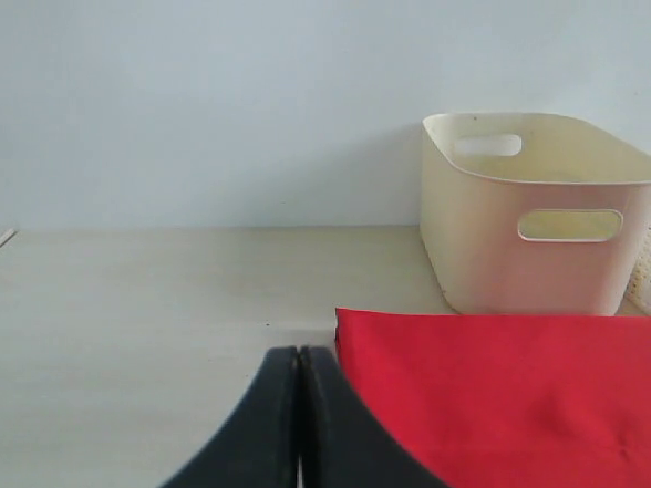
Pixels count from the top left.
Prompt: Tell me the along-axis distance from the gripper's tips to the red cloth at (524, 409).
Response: approximately 22.4 centimeters

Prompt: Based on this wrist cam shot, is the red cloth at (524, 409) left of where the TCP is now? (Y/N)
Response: N

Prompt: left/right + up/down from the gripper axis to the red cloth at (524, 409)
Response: right by 16.2 centimeters, then down by 17.8 centimeters

